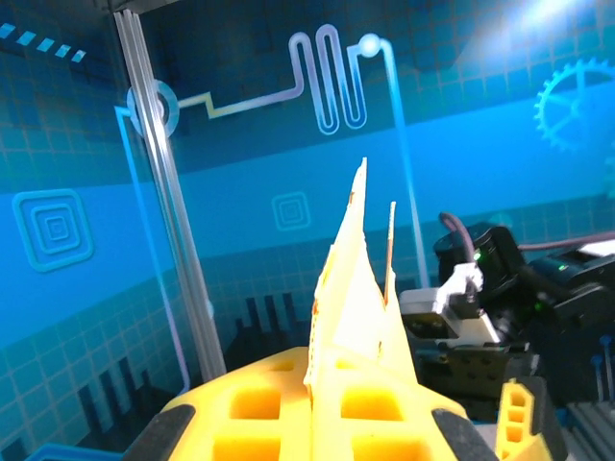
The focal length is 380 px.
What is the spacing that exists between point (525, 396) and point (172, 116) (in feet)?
2.583

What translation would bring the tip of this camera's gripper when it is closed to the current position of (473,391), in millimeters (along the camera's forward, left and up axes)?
(215, -136, -100)

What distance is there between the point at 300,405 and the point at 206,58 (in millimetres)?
825

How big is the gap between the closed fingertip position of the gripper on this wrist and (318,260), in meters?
0.700

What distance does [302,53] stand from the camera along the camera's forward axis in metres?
0.726

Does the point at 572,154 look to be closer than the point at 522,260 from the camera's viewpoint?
No

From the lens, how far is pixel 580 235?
0.691 metres

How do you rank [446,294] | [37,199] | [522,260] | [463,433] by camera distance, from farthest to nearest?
[37,199], [522,260], [446,294], [463,433]

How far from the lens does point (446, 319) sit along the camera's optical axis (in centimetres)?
27.9

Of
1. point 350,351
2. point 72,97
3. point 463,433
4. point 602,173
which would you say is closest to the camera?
point 463,433

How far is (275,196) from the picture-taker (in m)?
0.786

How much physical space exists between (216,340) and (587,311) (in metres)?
0.729

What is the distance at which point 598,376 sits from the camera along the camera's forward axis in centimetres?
70.8

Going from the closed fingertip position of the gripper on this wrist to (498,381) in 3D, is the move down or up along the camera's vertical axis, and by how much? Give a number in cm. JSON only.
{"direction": "down", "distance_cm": 8.4}

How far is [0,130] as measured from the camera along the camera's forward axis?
501 mm

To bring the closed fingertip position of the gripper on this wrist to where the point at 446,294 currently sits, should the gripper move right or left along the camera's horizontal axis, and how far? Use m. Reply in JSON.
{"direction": "right", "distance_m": 0.105}

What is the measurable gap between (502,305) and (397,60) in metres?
0.523

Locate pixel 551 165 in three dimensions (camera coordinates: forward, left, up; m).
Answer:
(0.684, -0.449, 0.119)

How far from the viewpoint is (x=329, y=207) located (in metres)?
0.769

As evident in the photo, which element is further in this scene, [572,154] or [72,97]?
[572,154]

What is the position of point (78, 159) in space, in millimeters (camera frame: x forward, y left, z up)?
(614, 380, 116)

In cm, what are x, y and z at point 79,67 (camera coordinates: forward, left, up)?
(64.5, 39.8, 28.3)

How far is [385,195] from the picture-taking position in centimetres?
74.3

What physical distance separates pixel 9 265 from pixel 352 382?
573mm

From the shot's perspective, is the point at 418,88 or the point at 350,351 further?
the point at 418,88

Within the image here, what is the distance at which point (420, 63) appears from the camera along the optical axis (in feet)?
2.277

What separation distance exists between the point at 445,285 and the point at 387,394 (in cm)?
24.3
